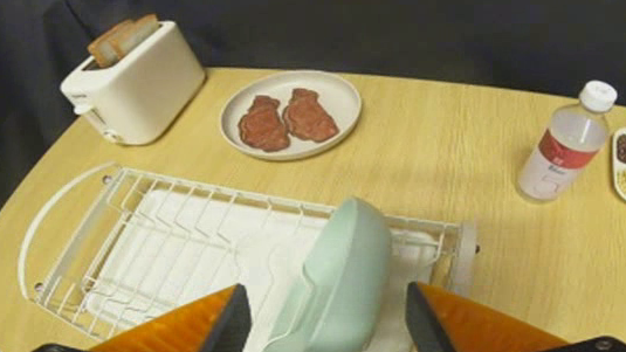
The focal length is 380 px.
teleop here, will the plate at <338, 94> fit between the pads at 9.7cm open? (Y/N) N
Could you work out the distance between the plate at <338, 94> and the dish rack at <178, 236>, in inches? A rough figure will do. Straight line: 12in.
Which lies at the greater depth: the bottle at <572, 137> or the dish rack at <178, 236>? That's the dish rack.
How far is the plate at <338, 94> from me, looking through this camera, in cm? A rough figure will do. Roughly 54cm.
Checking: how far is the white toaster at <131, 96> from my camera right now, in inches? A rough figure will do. Maybe 19in.
